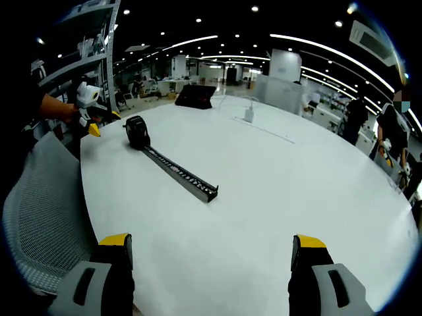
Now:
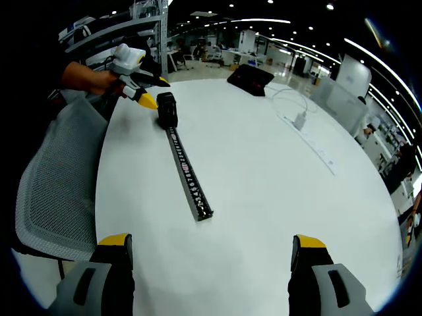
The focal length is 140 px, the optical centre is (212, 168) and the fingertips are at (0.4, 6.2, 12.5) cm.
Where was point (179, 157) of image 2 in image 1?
[165, 164]
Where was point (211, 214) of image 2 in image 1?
[217, 192]
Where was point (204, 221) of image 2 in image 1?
[213, 200]
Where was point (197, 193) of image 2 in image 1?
[196, 181]
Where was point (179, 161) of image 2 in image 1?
[167, 166]
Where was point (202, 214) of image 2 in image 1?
[209, 194]
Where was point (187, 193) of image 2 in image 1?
[186, 185]
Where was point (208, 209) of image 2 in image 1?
[212, 188]
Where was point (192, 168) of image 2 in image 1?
[182, 167]
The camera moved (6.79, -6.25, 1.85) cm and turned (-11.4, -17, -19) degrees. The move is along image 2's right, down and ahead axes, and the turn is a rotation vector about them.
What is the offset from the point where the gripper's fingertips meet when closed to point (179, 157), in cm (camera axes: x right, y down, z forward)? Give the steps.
In image 1: (165, 164)
Lens distortion: small
Corrected for the turn = (165, 164) rotated by (11.4, 17, 19) degrees = (215, 129)
Parallax in x = 215 - 179 = 36 px
Pixels from centre = 215 - 212 = 3 px
Depth = (focal length × move right - pixels from centre × move ahead) / parallax = (140 × 6.79 - 3 × 1.85) / 36 = (950.6 - 5.55) / 36 = 945.05 / 36 = 26.3 cm
Right of the camera = (x - centre x) × depth / focal length = (179 - 212) × 26.3 / 140 = -6.2 cm
Down from the camera = (y - centre y) × depth / focal length = (157 - 168) × 26.3 / 140 = -2.1 cm
From the fingertips = (right, down, depth) - fingertips = (-6.2, -2.1, 26.3) - (0.4, 6.2, 12.5) = (-6.6, -8.3, 13.8) cm
Is that point where the fingertips would close? no
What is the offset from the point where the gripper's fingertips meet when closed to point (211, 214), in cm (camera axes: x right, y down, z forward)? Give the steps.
In image 1: (217, 192)
Lens distortion: small
Corrected for the turn = (217, 192) rotated by (11.4, 17, 19) degrees = (255, 172)
Parallax in x = 255 - 211 = 44 px
Pixels from centre = 255 - 212 = 43 px
Depth = (focal length × move right - pixels from centre × move ahead) / parallax = (140 × 6.79 - 43 × 1.85) / 44 = (950.6 - 79.55) / 44 = 871.05 / 44 = 19.8 cm
Right of the camera ≈ 0.0 cm
Down from the camera ≈ 6.9 cm
From the fingertips = (right, down, depth) - fingertips = (0.0, 6.9, 19.8) - (0.4, 6.2, 12.5) = (-0.4, 0.7, 7.3) cm
Is that point where the fingertips would close? no
